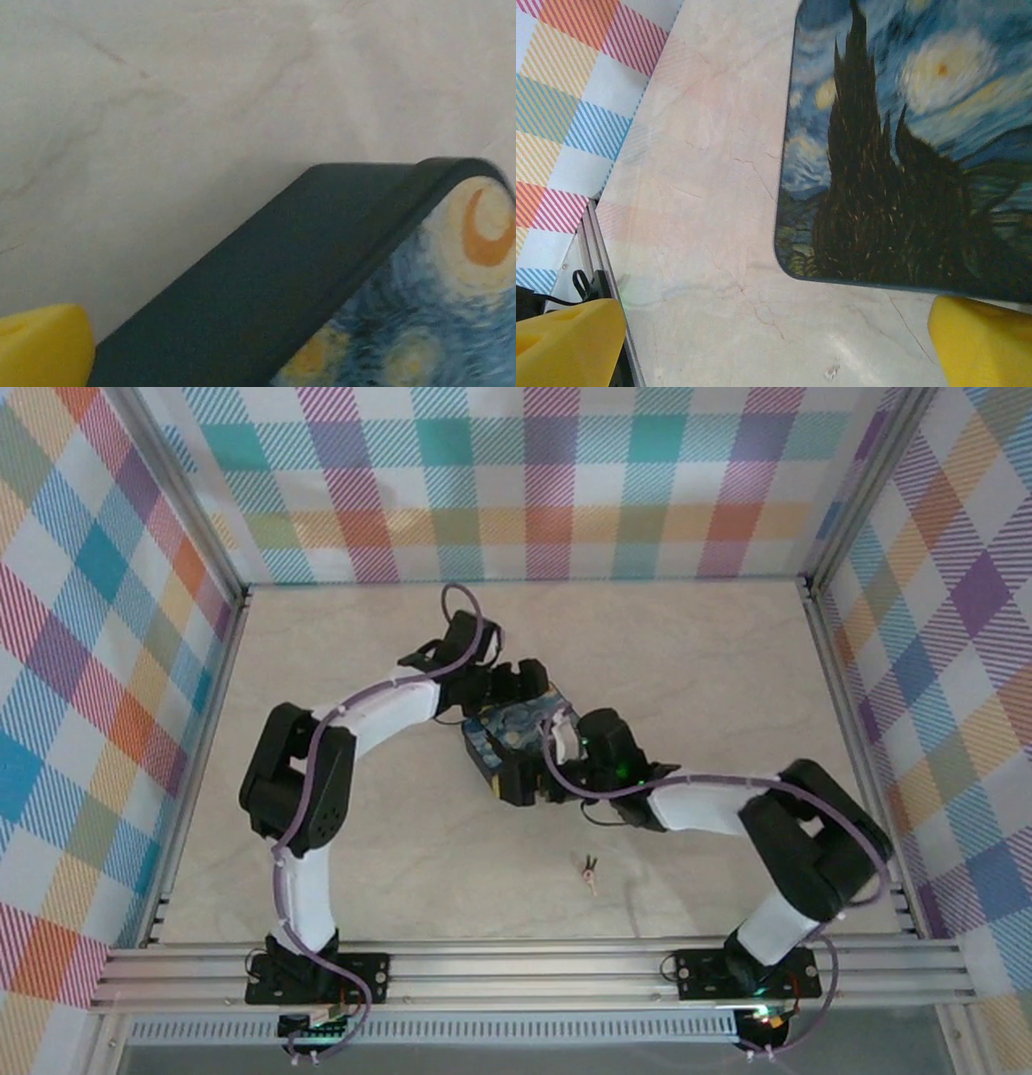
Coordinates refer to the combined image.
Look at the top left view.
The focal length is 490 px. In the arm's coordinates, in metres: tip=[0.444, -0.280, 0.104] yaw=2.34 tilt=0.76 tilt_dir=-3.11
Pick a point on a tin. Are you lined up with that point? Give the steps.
Tin: at (433, 344)
Where the gripper would land, going straight down: (318, 325)
Offset right in the image: about 0.030 m
Offset up in the image: about -0.008 m
Image right, in the arm's axes = (cos(yaw), sin(yaw)) = (cos(2.34), sin(2.34)) = (-0.696, 0.718)
Image up, in the arm's axes = (-sin(yaw), cos(yaw)) = (-0.718, -0.696)
Move = offset right * image right + offset up * image up = 0.030 * (-0.696, 0.718) + (-0.008) * (-0.718, -0.696) = (-0.015, 0.027) m
Goal = tip + move = (0.444, -0.280) + (-0.015, 0.027) = (0.429, -0.253) m
Distance to move = sqrt((-0.015)^2 + 0.027^2) = 0.031 m
Lined up (within 0.02 m)? 0.031 >= 0.02, so no
